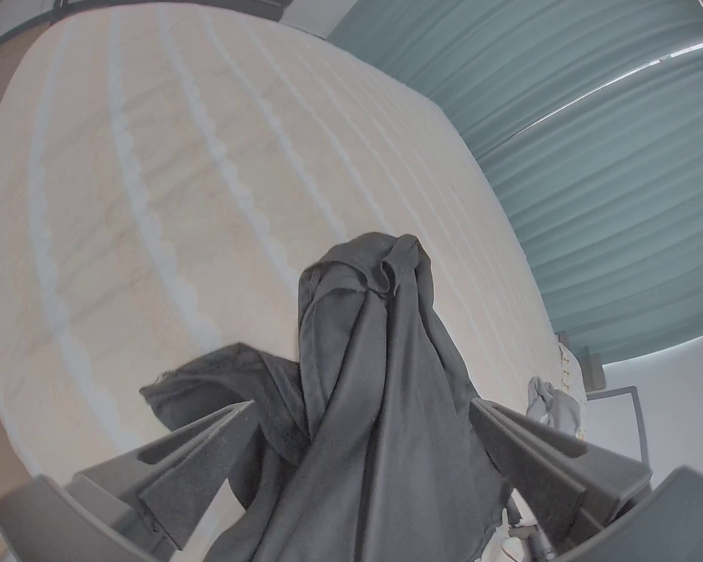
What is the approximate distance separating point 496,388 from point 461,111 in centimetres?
156.7

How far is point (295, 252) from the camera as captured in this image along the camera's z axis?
0.191 metres

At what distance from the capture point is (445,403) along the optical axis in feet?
0.724

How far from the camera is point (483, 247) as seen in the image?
0.510 meters

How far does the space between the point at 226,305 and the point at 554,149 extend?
5.356ft

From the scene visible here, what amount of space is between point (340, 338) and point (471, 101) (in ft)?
5.406

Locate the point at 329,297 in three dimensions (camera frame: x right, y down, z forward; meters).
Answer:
(-0.018, 0.013, 0.180)

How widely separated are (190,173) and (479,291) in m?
0.458

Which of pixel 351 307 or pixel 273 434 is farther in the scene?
pixel 351 307

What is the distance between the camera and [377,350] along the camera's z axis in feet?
0.617

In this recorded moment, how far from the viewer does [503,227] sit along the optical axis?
789 millimetres

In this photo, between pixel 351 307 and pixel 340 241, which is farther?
pixel 340 241

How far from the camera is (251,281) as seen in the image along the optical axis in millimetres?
160

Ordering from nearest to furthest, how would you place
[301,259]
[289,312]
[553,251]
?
[289,312]
[301,259]
[553,251]

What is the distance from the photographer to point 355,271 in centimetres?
19.2

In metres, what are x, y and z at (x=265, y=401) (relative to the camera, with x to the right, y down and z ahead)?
(-0.054, 0.074, 0.128)

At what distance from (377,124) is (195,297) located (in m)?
0.416

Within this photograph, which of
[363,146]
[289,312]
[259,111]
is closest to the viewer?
[289,312]

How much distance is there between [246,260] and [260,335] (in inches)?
2.20

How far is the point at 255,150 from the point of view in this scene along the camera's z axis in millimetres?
199

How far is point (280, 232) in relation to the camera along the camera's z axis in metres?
0.188

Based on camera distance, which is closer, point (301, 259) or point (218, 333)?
point (218, 333)

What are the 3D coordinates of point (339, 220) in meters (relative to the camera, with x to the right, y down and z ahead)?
(-0.012, -0.062, 0.235)
